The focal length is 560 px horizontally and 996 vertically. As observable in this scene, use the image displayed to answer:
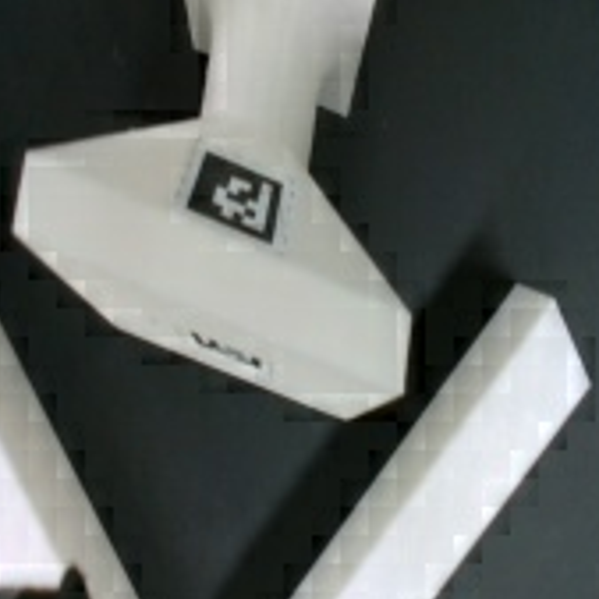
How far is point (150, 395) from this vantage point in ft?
0.689

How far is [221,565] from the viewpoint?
214mm

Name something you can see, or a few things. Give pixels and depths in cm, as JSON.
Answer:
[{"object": "shade", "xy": [228, 295], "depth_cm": 12.4}, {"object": "flat black-and-white printed tag", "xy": [235, 196], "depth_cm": 13.6}]

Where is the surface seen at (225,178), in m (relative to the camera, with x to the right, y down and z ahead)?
(-0.018, -0.017, 0.140)

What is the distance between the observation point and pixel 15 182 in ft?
0.672

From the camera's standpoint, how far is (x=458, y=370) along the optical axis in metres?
0.207

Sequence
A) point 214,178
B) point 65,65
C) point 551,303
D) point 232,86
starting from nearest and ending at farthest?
point 214,178 → point 232,86 → point 551,303 → point 65,65

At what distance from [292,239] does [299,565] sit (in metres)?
0.106

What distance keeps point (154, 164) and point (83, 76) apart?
0.278ft

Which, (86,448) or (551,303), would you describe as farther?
(86,448)

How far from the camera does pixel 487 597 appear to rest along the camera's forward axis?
0.712 feet

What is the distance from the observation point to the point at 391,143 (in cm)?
20.6

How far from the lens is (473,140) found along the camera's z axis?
0.207 metres

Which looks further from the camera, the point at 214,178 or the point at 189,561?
the point at 189,561

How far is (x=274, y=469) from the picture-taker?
0.212 m

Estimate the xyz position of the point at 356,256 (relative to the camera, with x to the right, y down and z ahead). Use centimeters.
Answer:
(1.4, -0.6, 13.5)

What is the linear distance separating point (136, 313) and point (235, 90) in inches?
1.74

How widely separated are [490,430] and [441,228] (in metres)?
0.049
